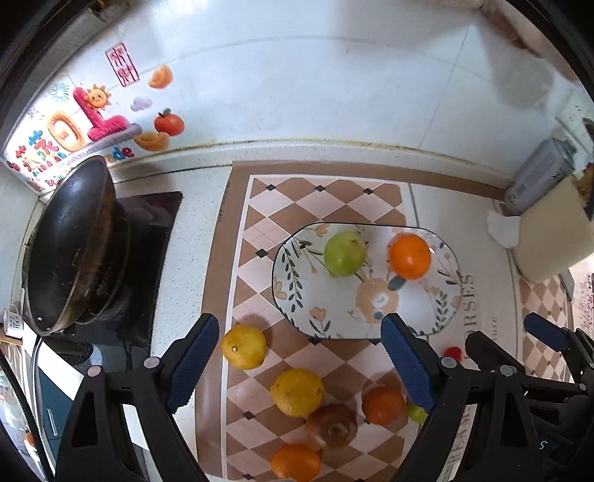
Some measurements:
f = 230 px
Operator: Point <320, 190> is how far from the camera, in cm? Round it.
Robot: 37 centimeters
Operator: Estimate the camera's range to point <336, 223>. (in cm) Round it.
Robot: 35 centimeters
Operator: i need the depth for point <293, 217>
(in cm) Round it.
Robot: 35 centimeters
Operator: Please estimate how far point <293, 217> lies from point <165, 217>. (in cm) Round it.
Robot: 24 centimeters
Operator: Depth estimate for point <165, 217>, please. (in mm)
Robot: 364 millimeters
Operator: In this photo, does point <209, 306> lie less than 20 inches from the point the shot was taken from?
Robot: Yes
